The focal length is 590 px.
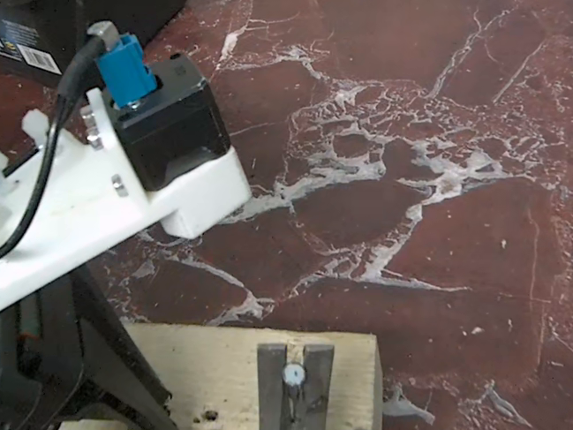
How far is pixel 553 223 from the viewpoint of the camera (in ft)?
1.08

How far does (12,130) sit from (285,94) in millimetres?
221

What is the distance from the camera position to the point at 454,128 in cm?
38.0

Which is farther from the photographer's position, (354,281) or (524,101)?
(524,101)

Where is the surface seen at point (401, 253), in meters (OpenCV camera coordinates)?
(0.063, 0.018, 0.337)

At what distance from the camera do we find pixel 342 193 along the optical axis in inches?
14.47

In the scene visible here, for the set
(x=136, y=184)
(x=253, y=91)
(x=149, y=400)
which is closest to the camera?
(x=136, y=184)

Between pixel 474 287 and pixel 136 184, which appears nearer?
pixel 136 184

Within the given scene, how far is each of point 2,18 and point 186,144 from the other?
32.4 cm

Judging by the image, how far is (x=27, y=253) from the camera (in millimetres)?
178

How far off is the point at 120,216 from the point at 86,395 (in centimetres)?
5.8

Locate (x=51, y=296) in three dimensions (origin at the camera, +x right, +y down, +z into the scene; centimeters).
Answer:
(-7.6, 2.3, 19.7)

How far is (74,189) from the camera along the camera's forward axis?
0.606ft

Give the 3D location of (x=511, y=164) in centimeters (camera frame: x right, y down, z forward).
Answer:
(13.4, -3.0, 35.6)

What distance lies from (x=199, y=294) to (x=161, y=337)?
0.195ft

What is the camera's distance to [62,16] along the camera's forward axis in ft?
1.34

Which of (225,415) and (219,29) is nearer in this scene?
(225,415)

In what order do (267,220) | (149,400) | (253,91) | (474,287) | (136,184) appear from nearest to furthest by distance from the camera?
(136,184), (149,400), (474,287), (267,220), (253,91)

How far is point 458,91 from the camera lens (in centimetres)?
39.9

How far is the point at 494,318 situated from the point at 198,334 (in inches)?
5.74

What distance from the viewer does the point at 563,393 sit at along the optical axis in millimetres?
282

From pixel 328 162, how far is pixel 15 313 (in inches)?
9.41

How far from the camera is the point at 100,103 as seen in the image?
0.608 feet
